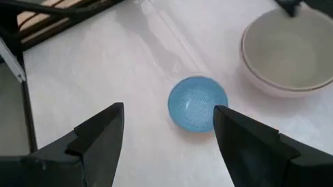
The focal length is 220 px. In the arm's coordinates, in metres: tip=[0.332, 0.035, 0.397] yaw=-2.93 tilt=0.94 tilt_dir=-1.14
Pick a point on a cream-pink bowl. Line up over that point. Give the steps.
Cream-pink bowl: pixel (270, 84)
Where the gripper would land: (210, 186)
Offset right in the picture ≈ 0.137 m
Offset up in the picture ≈ 0.161 m
Picture right, in the arm's axes = (cos(yaw), sin(yaw)) = (cos(-2.93), sin(-2.93)) = (-0.978, -0.210)
Picture up, in the arm's axes = (-sin(yaw), cos(yaw)) = (0.210, -0.978)
Move = offset right × picture right + offset up × picture up = 0.137 × (-0.978, -0.210) + 0.161 × (0.210, -0.978) = (-0.100, -0.186) m
New position = tip + move = (0.332, 0.035) + (-0.100, -0.186) = (0.232, -0.151) m
Length of the move = √((-0.100)² + (-0.186)²) = 0.211 m
Lined up before moving (within 0.02 m)? 0.211 ≥ 0.02, so no
